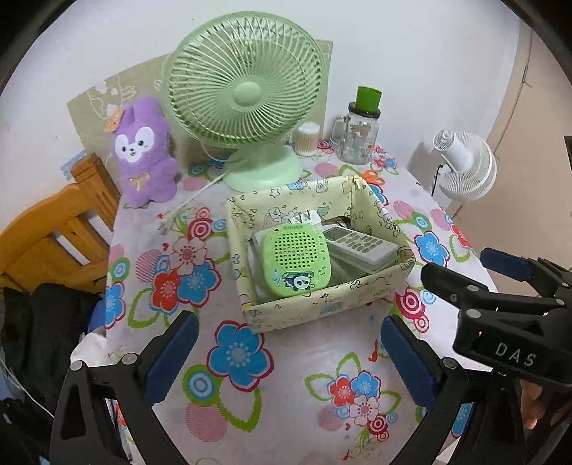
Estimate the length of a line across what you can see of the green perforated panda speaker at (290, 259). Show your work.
Physical size ~ 7.3 cm
Edge pixels: (262, 264), (328, 253)
Size in the image = sqrt((328 - 262)**2 + (264 - 253)**2) = 67 px
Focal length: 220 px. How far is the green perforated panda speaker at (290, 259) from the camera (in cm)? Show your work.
Distance = focal length * physical size / size in the image = 220 * 7.3 / 67 = 24.0 cm
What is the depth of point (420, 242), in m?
0.36
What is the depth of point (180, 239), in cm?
35.1
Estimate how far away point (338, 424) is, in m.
0.20
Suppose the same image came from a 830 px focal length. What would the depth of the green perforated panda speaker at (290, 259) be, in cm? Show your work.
Distance = focal length * physical size / size in the image = 830 * 7.3 / 67 = 90.4 cm
